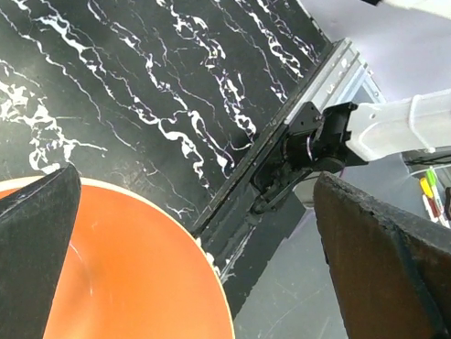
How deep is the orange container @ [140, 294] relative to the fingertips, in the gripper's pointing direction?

About 2.8cm.

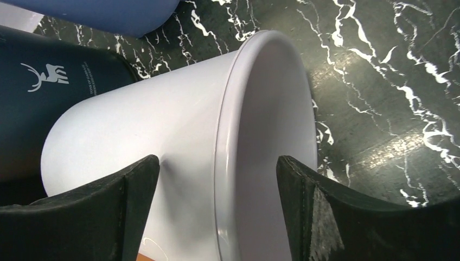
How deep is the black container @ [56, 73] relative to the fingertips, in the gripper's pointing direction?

About 18.5cm.

